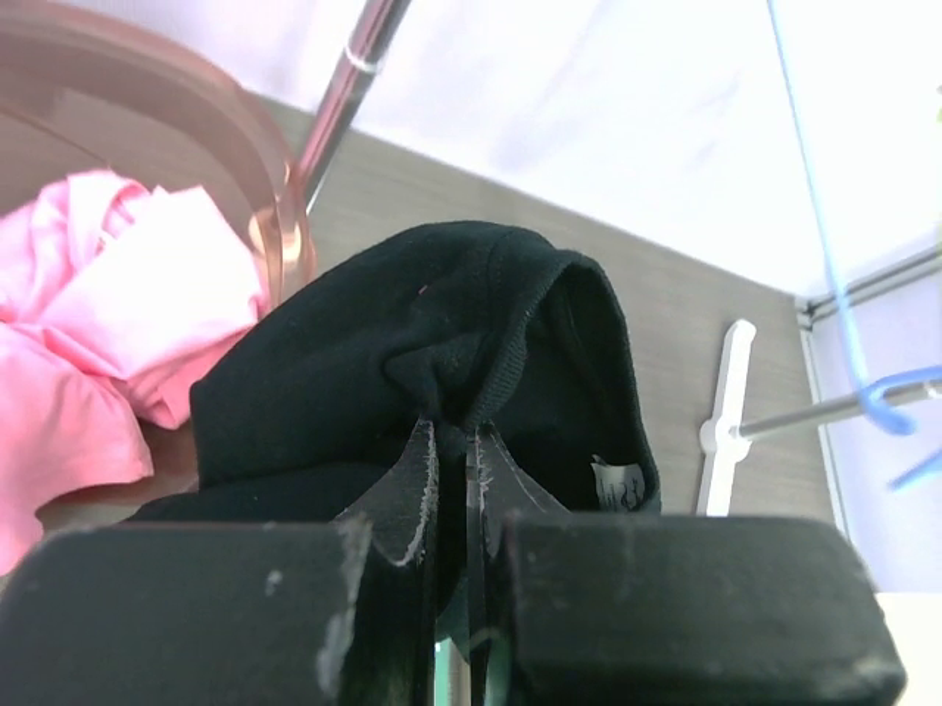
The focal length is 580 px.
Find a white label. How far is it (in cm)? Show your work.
Location: (620, 484)
Opposite edges: (596, 483), (643, 483)
Size in pixels = 643 - 596 = 47 px
Physical size: about 1.4 cm
Depth = focal length * physical size / size in pixels = 580 * 1.4 / 47 = 17.3 cm
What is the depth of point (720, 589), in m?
0.03
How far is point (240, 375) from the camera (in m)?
0.18
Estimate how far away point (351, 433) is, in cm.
16.5
